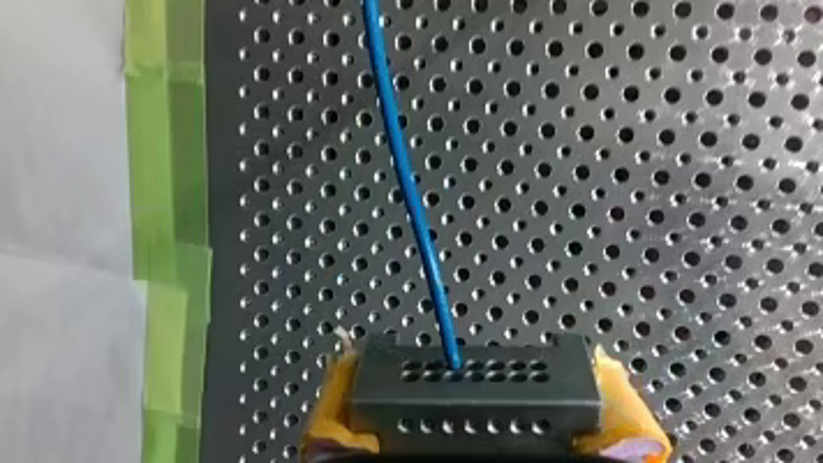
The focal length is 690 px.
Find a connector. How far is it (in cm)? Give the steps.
Pixel: (470, 385)
Opposite edges: (350, 393), (599, 393)
Apparent size = 599 - 350 = 249 px
Physical size ≈ 4.1 cm
Distance from the camera = focal length · physical size / apparent size = 690 · 4.1 / 249 = 11.4 cm
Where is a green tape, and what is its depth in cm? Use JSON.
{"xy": [169, 158], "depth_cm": 40.8}
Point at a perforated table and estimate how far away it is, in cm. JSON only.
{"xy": [687, 193], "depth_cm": 35.8}
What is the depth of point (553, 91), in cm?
36.3
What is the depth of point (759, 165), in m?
0.349
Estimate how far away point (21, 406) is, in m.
0.472
